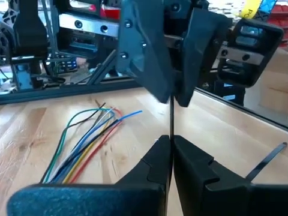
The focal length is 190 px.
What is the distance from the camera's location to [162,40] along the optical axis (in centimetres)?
12.0

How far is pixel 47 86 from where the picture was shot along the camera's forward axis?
0.464m

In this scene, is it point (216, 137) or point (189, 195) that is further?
point (216, 137)

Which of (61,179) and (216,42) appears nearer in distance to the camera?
(216,42)

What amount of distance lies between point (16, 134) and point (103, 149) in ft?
0.481

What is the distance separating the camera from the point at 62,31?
16.3 centimetres

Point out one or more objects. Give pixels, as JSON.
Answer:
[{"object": "thin upright ziptie", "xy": [171, 122]}]

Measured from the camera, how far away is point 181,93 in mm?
101

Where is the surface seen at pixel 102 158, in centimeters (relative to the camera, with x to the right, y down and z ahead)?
(-4.6, 5.6, 21.5)

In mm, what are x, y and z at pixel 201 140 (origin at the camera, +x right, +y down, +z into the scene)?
(72, 40, 240)

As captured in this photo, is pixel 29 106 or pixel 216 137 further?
pixel 29 106

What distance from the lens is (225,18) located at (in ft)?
0.457

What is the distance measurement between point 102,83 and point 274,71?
8.735ft

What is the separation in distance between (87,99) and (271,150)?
354mm

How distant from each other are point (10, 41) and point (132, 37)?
372 millimetres

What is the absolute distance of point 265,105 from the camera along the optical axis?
8.323 ft

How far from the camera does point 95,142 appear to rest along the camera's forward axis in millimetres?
249

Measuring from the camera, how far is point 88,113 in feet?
1.151
